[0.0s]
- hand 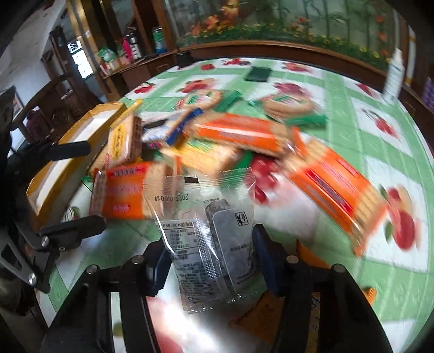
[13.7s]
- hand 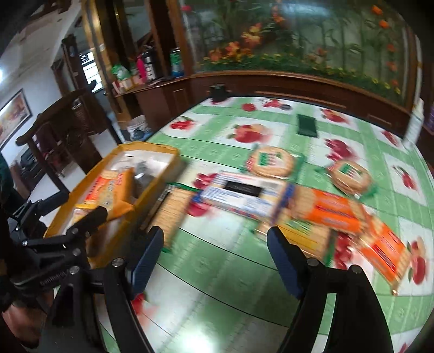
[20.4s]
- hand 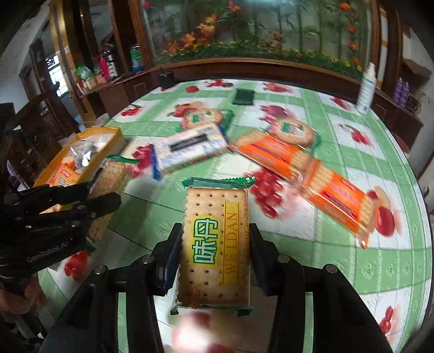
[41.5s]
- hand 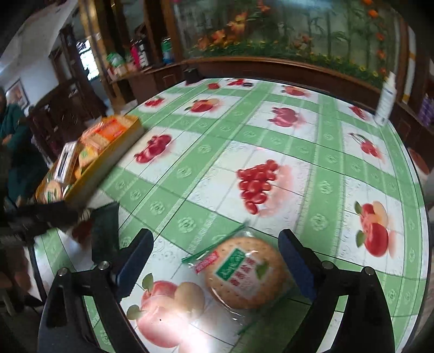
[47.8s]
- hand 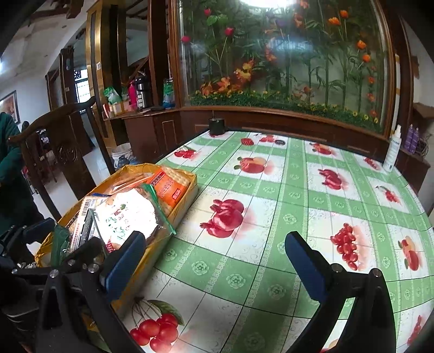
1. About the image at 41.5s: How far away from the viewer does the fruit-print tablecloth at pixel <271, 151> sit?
roughly 0.252 m
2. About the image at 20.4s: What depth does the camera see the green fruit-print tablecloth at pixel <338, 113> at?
roughly 0.313 m
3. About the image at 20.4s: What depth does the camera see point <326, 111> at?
roughly 0.322 m
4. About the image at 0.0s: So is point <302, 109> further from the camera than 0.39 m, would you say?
no
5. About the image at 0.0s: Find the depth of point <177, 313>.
roughly 0.100 m
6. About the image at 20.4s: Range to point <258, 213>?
roughly 0.179 m
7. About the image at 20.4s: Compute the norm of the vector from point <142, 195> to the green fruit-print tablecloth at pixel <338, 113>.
roughly 0.471 m
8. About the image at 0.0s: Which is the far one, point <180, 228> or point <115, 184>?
point <115, 184>
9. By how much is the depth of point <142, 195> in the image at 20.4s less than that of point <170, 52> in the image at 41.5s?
0.878 m
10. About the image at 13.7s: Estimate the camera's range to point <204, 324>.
roughly 0.128 m
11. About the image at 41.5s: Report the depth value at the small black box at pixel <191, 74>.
roughly 0.521 m
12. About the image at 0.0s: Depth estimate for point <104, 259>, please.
roughly 0.136 m
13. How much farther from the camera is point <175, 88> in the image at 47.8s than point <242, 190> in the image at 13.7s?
1.012 m
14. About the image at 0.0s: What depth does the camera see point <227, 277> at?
roughly 0.091 m
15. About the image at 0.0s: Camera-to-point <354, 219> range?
roughly 0.097 m
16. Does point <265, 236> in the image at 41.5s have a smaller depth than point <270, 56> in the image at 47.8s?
yes
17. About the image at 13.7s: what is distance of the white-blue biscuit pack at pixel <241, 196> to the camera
roughly 0.197 m
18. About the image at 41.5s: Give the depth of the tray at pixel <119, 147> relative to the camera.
roughly 0.288 m
